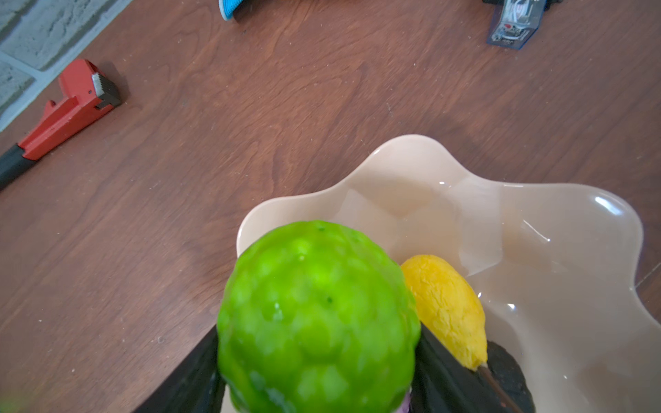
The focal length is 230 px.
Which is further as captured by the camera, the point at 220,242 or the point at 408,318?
the point at 220,242

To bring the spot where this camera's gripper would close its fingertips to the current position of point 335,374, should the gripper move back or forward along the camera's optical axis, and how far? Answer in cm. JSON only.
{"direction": "back", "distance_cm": 3.4}

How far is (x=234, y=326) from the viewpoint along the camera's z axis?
0.222 feet

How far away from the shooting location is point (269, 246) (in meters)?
0.075

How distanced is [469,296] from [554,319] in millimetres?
62

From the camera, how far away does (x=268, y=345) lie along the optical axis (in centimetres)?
6.1

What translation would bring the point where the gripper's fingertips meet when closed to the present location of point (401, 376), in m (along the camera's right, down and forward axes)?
(0.026, -0.002, -0.026)

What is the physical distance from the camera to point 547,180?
177 millimetres

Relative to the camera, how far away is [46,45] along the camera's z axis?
1.045ft

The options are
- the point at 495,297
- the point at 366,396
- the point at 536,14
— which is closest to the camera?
the point at 366,396

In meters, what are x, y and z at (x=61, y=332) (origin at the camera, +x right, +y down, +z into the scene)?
(-0.249, 0.120, 0.225)

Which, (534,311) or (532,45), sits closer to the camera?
(534,311)

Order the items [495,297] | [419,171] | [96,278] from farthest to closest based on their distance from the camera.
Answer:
[96,278] > [495,297] > [419,171]

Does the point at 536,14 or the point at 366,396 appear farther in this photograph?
the point at 536,14

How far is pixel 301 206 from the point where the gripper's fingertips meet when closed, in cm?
7.0

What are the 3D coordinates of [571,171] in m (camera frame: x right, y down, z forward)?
(0.191, -0.021, 0.175)

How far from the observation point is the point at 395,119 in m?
0.204

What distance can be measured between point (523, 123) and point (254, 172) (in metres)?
0.230

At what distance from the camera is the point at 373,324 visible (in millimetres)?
64

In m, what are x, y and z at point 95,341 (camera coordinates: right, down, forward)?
(-0.209, 0.124, 0.217)

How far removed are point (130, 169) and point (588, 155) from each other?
40.6cm

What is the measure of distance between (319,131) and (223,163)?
9.8 cm

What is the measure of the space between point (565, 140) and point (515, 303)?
0.127 m

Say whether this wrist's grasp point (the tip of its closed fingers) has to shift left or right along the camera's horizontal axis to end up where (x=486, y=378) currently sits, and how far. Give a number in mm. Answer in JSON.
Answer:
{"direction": "right", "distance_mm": 76}

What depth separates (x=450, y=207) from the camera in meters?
0.145

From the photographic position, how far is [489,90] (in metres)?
0.194

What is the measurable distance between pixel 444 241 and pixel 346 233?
110mm
